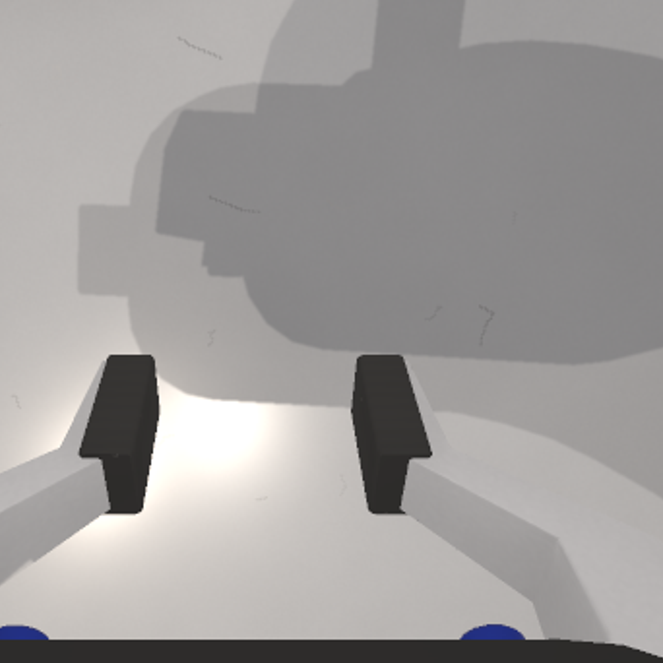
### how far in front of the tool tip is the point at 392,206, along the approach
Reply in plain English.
The point at 392,206 lies ahead of the gripper tips, along the gripper axis, by 1.3 in.

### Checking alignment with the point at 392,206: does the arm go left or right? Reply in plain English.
With the gripper as reference, the point at 392,206 sits to the right.

